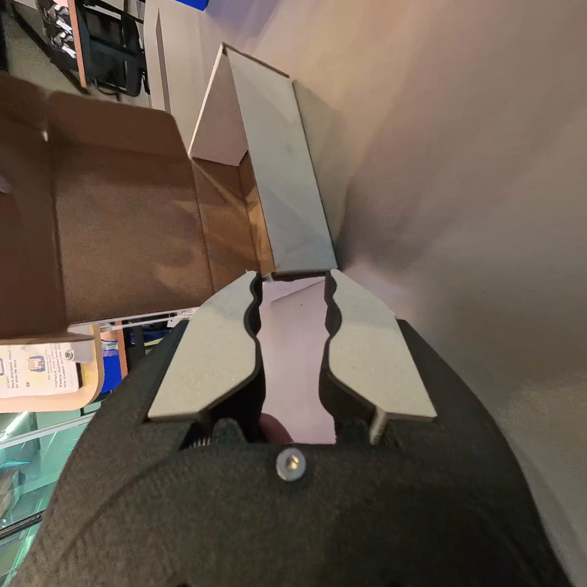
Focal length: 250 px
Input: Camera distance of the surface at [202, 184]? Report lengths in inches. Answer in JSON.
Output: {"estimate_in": 9.0}
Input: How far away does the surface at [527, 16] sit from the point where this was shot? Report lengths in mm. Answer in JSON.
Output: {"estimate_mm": 84}
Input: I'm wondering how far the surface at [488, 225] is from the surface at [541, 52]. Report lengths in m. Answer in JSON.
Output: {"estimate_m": 0.056}
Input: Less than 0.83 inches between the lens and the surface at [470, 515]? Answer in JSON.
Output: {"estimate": false}
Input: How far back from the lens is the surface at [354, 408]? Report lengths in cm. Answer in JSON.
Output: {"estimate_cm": 6.6}
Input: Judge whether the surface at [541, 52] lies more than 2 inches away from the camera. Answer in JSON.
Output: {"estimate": true}
